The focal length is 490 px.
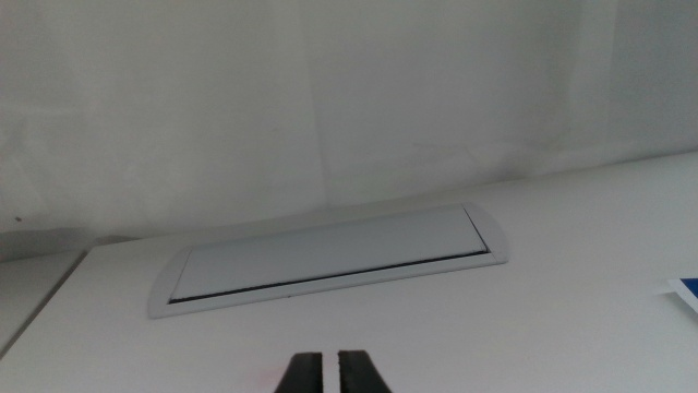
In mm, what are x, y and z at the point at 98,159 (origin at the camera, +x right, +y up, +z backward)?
(-277, 41, -551)

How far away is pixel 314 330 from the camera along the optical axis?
1.304ft

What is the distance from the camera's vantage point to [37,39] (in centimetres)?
48.5

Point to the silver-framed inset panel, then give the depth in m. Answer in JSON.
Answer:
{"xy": [328, 260], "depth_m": 0.482}

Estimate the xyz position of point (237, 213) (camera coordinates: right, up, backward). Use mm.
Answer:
(-133, -20, -591)

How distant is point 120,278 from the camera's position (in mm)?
521

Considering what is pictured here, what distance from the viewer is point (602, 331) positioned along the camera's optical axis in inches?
13.65

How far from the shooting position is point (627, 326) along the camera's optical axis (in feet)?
1.134

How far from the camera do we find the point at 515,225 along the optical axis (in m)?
0.489

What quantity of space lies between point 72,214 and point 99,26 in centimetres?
23.1

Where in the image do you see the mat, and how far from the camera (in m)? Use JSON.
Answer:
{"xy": [687, 294], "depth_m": 0.360}

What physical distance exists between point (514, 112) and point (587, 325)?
10.64 inches

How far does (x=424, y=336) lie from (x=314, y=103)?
27.3 cm

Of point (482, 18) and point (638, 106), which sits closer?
point (482, 18)

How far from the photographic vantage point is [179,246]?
1.866 feet

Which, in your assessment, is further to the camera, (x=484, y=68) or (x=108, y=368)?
(x=484, y=68)

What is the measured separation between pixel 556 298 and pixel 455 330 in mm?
85

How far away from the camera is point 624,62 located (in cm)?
52.9

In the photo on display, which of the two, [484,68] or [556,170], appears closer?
[484,68]
